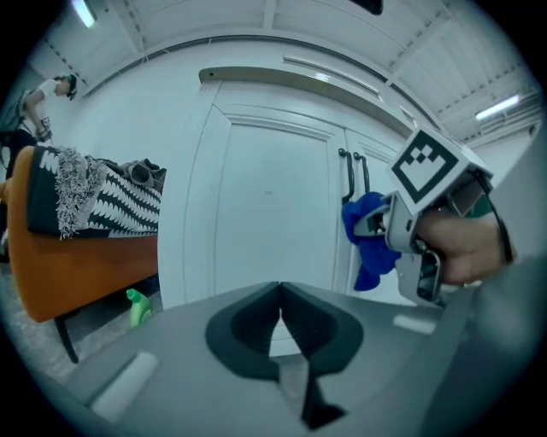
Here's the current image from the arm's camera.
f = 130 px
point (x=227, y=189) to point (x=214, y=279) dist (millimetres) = 146
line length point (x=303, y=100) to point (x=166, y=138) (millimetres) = 299
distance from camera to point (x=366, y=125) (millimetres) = 253
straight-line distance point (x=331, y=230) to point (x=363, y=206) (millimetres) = 68
